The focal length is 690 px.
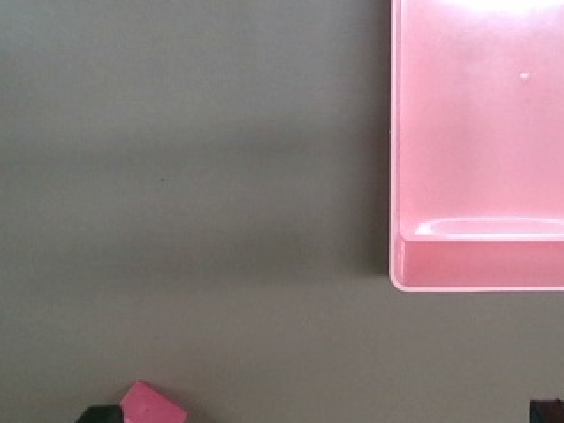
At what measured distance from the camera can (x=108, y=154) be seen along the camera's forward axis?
0.643 m

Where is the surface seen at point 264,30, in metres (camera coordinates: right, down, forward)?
(-0.015, -0.157, 0.594)

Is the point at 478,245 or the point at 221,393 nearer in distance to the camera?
the point at 478,245

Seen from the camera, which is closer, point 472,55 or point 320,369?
point 472,55

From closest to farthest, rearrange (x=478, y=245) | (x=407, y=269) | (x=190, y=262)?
(x=407, y=269) → (x=478, y=245) → (x=190, y=262)

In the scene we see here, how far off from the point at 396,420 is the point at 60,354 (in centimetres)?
33.2

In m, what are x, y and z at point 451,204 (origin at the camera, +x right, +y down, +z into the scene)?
(0.155, -0.006, 0.614)

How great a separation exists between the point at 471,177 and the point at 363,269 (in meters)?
0.131

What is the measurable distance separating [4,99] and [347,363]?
0.397 metres

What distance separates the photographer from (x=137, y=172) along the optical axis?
64.4 centimetres

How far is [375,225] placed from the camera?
62.7 cm

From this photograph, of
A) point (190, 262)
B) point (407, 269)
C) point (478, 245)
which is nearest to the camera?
point (407, 269)

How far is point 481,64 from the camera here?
576mm

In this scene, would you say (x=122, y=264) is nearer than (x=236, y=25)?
No

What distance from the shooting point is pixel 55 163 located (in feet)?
2.137

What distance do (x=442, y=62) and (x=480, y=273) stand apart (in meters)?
0.184

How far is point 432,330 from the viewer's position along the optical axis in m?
0.646

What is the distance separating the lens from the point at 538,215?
1.984ft

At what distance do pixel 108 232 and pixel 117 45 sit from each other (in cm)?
17.3

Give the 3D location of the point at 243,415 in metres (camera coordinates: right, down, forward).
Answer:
(-0.036, 0.198, 0.696)

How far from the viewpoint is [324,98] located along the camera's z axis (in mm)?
602

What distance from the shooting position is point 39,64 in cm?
62.9

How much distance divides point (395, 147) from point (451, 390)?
0.279 m
